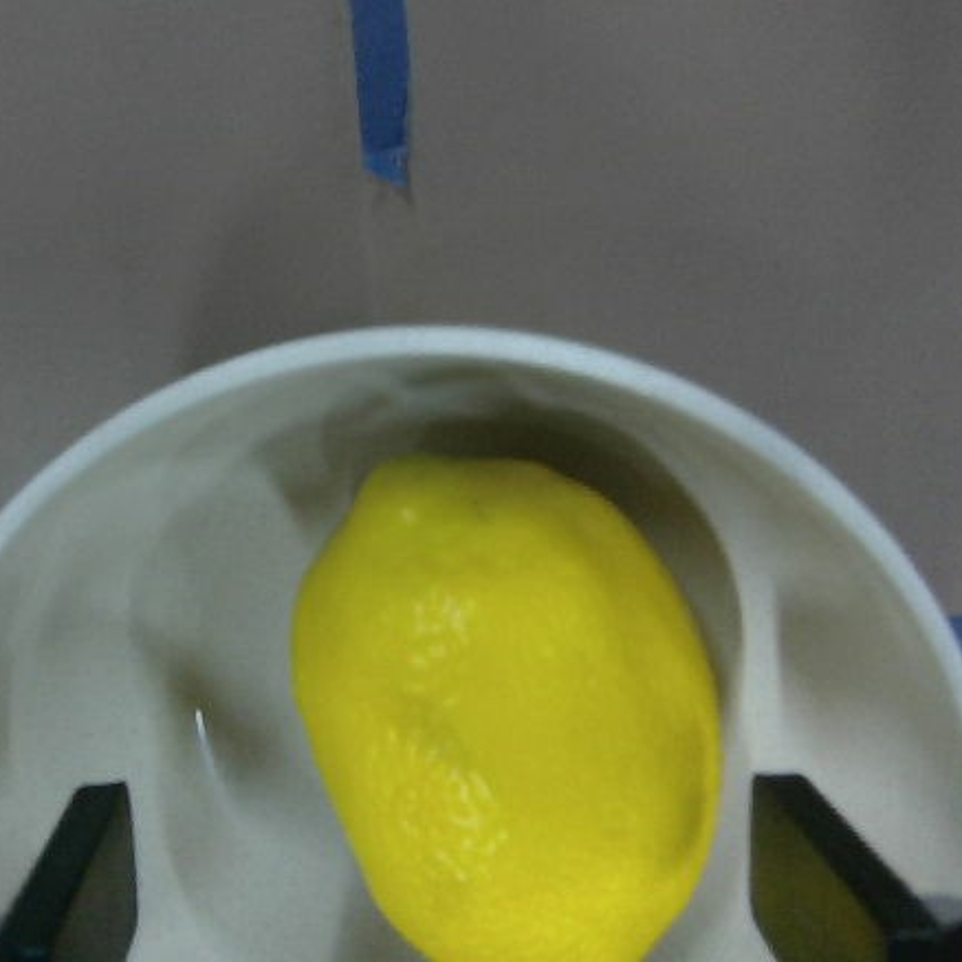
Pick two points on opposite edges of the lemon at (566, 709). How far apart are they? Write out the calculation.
True span ≈ 6.8 cm
Endpoints: (300, 709), (718, 709)
Span in pixels = 718 - 300 = 418 px
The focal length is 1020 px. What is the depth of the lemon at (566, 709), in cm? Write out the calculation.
Depth = focal length * true span / span in pixels = 1020 * 6.8 / 418 = 16.6 cm
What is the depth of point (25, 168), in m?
0.193
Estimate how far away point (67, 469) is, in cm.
13.0
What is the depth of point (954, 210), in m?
0.183
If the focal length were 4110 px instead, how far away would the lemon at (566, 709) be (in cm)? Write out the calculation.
Depth = focal length * true span / span in pixels = 4110 * 6.8 / 418 = 66.9 cm
